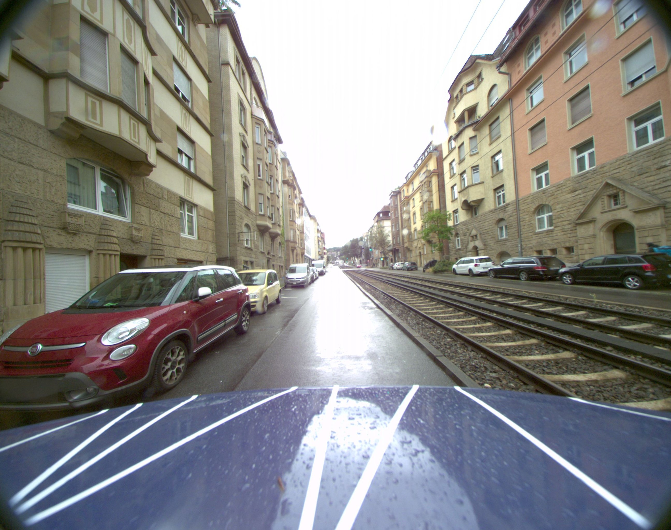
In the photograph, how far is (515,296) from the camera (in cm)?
970

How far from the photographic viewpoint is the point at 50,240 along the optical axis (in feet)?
18.5

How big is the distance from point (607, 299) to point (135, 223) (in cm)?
1689

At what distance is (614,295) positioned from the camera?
9.22m

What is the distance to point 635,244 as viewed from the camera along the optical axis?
12707mm

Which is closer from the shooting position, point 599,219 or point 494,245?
point 599,219

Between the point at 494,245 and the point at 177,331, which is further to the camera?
the point at 494,245

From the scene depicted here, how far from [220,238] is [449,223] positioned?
1167 inches

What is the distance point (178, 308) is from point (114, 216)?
707cm

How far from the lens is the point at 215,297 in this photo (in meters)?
4.33

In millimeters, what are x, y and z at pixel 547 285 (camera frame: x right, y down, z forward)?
(11422, 973, 12766)

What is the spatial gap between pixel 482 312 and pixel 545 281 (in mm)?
10932

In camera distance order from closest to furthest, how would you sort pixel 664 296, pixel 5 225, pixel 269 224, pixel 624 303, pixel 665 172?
1. pixel 5 225
2. pixel 624 303
3. pixel 664 296
4. pixel 665 172
5. pixel 269 224

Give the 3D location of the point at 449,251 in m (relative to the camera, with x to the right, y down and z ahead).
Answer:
(17.49, -2.55, 36.62)

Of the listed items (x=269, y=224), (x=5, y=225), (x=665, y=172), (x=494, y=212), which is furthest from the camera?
(x=494, y=212)

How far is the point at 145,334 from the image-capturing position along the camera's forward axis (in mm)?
2833

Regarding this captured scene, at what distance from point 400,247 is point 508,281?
43.5 metres

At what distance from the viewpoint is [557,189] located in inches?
669

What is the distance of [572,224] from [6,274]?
2529 centimetres

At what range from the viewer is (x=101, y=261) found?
22.3 feet

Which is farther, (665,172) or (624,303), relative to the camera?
(665,172)

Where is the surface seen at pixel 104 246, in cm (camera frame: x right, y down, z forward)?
(-673, -60, 683)

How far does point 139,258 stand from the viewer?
8211 millimetres
